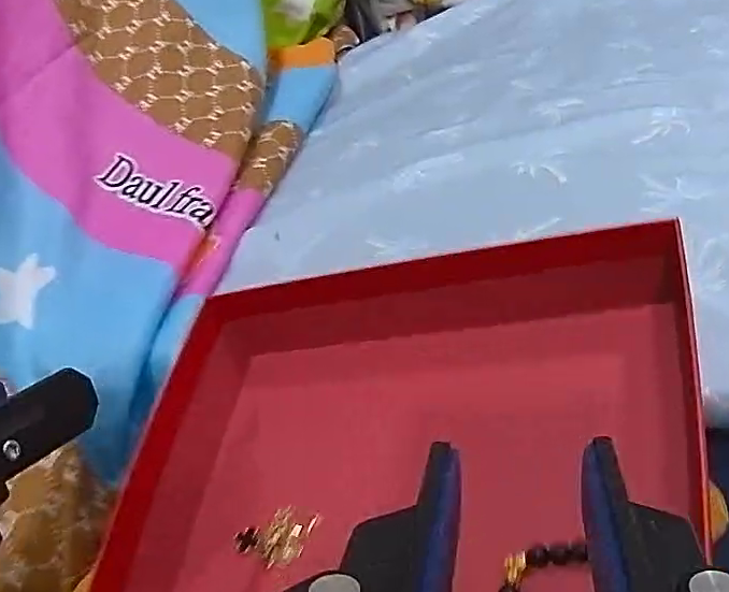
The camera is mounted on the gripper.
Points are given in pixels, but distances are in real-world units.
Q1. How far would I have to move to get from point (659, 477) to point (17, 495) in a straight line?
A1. 35.7 centimeters.

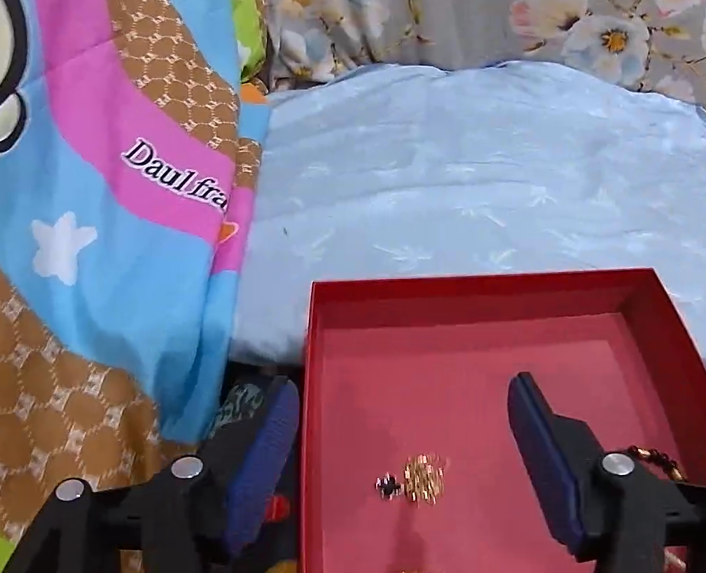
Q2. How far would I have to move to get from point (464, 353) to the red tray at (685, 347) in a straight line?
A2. 15.2 centimeters.

